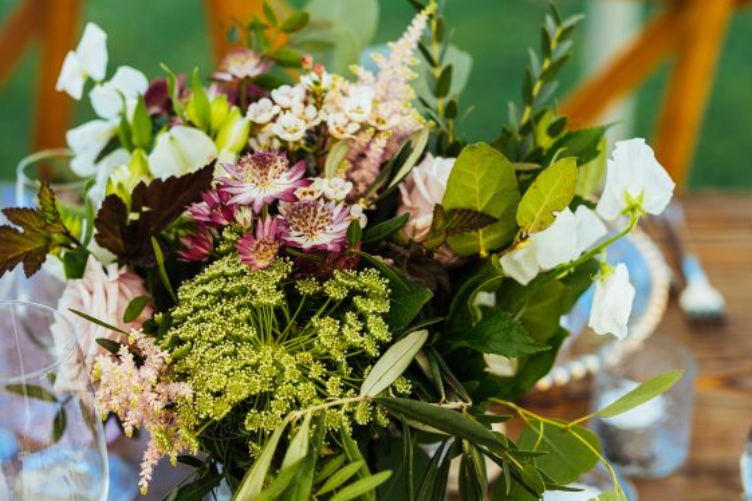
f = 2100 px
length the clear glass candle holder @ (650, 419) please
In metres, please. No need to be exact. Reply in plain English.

Around 0.07 metres long.

